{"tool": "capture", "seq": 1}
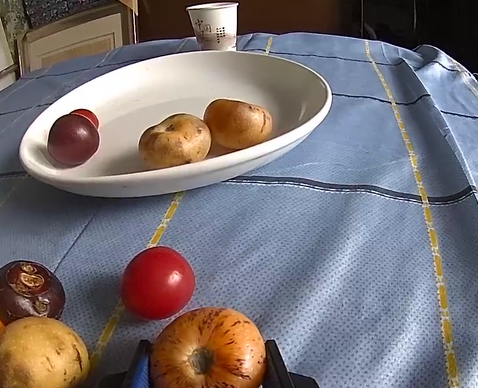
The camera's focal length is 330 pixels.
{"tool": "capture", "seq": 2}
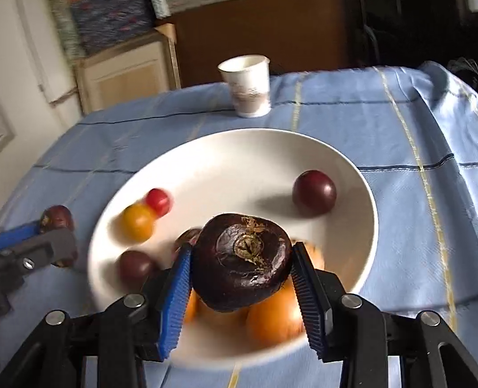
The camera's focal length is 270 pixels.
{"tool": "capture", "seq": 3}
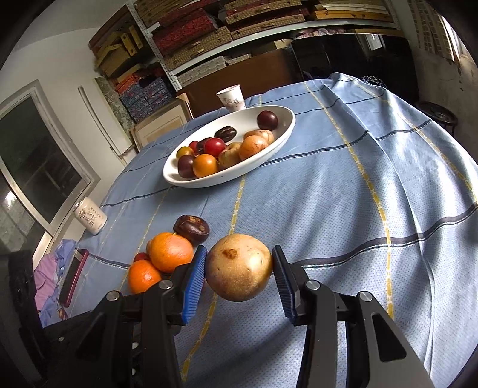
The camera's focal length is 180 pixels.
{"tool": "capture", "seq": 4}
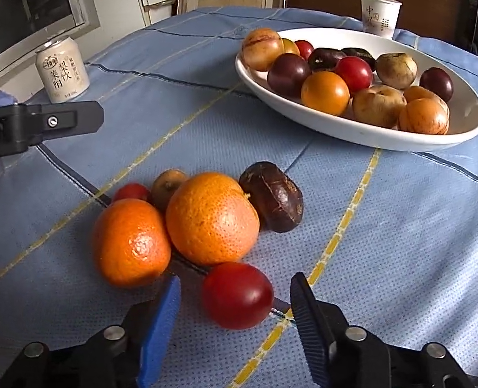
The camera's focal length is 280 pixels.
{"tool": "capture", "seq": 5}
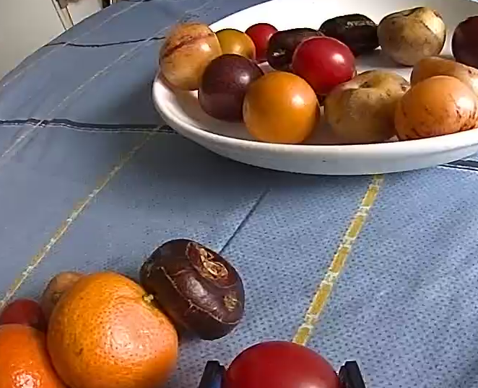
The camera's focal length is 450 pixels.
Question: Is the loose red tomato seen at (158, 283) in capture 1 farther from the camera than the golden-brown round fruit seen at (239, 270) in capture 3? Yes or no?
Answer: yes

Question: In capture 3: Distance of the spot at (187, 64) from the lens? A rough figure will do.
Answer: 104 centimeters

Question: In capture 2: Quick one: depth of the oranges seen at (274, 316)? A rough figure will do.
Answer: 14 centimeters

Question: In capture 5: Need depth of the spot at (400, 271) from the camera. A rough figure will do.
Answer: 17 centimeters

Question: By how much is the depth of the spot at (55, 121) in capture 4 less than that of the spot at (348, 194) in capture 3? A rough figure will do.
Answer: 6 centimeters

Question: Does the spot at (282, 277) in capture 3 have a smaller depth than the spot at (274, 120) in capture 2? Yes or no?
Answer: yes

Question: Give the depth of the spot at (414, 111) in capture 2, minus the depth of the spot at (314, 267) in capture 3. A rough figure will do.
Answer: 20 centimeters

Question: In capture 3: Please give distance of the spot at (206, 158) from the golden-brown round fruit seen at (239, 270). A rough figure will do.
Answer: 19 centimeters

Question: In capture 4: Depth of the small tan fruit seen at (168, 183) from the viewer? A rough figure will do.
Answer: 16 centimeters

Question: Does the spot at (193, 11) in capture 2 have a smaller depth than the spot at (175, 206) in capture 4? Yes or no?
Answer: no

